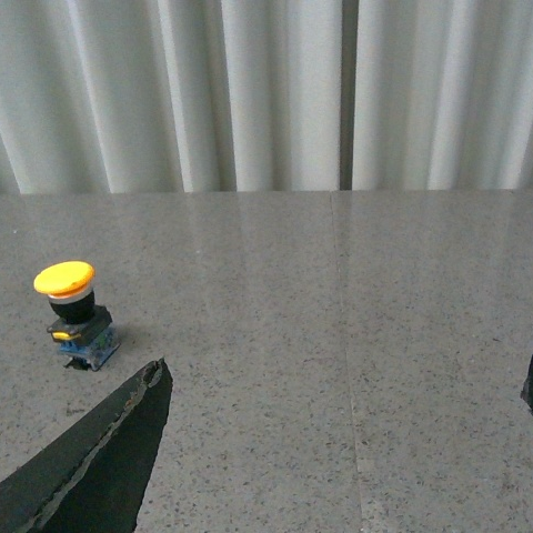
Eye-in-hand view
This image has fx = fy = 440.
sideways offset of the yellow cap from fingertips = Left 172 millimetres
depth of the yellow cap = 300 millimetres
